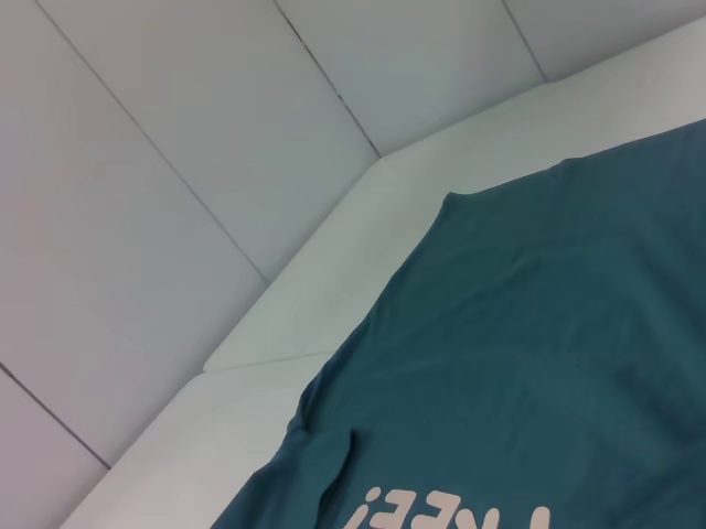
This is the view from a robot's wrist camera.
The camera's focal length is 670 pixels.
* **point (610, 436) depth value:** 413 millimeters.
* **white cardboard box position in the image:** Not in view.
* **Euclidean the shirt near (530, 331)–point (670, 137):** 272 millimeters.
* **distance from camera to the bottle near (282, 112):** Not in the image.
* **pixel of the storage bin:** No storage bin visible.
